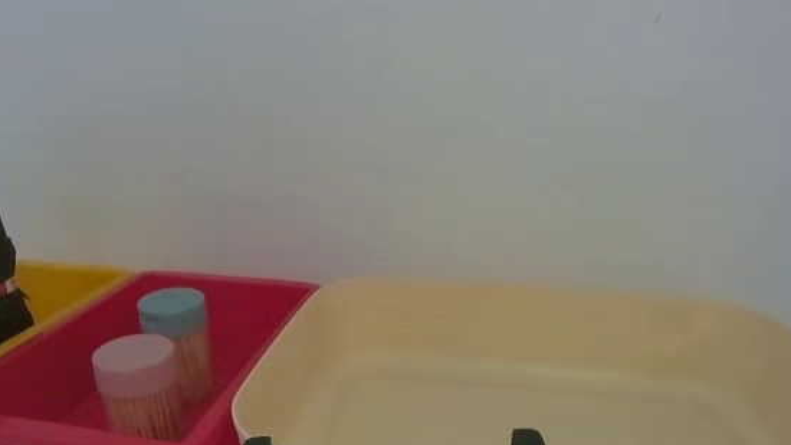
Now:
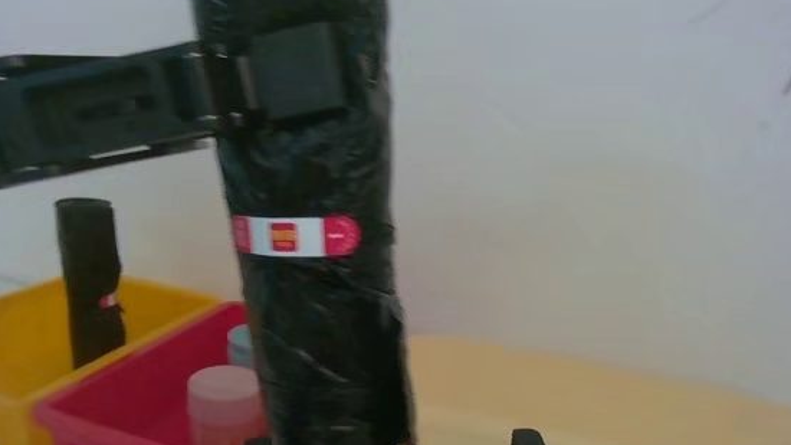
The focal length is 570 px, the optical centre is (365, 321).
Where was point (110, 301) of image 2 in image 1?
[8, 288]
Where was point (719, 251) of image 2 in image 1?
[630, 157]
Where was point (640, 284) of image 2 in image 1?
[558, 200]
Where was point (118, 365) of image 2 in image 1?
[18, 351]
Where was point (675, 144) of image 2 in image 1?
[575, 51]
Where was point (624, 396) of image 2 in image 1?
[553, 314]
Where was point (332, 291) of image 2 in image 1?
moved
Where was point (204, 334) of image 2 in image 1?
[112, 307]
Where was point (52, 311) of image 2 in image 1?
out of view
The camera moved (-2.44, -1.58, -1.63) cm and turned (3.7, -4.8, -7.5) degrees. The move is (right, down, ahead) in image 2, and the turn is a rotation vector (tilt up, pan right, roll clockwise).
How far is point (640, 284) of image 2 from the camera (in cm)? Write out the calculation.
Same point in image 1: (558, 200)
Lens distortion: small
With the camera's turn undone = (558, 200) rotated by (-3.7, 4.8, 7.5) degrees = (623, 264)
Shift in y = 264 - 284 = -20 px
Pixels from centre = 264 - 321 = -57 px
Depth = (focal length * move down - pixels from centre * move ahead) / shift = (570 * (-1.58) - (-57) * (-1.63)) / (-20) = (-900.6 - 92.91) / (-20) = -993.51 / (-20) = 49.7 cm
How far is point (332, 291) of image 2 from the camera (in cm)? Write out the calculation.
Same point in image 1: it moved, so can't triangulate
Depth by eye ~ 14.6 cm
